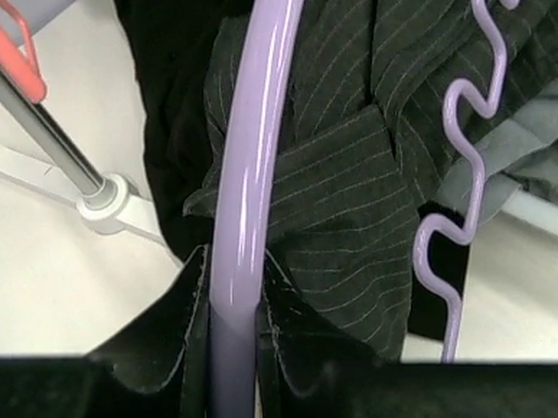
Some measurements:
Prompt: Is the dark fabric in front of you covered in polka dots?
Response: No, the dark fabric has thin, light pinstripes rather than polka dots.

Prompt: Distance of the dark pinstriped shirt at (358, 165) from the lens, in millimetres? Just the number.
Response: 304

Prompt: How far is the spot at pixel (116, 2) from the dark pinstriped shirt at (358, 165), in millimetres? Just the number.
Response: 456

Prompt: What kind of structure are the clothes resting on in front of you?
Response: A white-and-metal rack

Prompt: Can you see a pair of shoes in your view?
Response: No, there are no shoes in view.

